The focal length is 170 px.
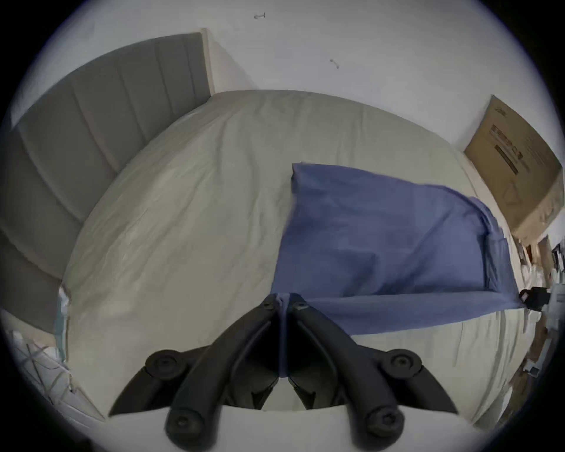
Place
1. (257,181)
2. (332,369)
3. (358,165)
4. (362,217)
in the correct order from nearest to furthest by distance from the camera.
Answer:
(332,369) < (362,217) < (257,181) < (358,165)

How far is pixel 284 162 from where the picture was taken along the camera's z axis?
0.923 feet

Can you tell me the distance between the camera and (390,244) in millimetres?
190

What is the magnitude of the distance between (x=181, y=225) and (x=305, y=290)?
0.186 meters

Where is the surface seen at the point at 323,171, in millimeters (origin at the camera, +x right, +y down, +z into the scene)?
(61, -83, 238)

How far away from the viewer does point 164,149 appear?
0.325 meters

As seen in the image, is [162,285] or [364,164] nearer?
[162,285]

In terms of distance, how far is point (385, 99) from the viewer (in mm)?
539

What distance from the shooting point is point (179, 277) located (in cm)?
17.2

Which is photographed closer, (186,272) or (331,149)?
(186,272)

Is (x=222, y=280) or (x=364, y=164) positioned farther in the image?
(x=364, y=164)

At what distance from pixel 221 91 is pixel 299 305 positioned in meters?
0.973

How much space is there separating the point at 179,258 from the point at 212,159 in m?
0.198

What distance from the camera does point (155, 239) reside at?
7.70 inches

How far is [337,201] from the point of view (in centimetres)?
21.9

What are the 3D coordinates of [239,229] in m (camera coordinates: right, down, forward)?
(-0.055, 0.003, 0.208)

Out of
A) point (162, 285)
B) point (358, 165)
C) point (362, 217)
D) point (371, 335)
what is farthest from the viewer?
point (358, 165)

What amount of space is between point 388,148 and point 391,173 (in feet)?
0.396

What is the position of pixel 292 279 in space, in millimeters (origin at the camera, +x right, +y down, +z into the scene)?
(11, 58, 176)

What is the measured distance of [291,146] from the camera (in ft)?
1.018

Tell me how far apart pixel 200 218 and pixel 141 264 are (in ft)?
0.363

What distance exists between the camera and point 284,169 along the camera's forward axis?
0.885ft

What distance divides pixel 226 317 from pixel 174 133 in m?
0.498
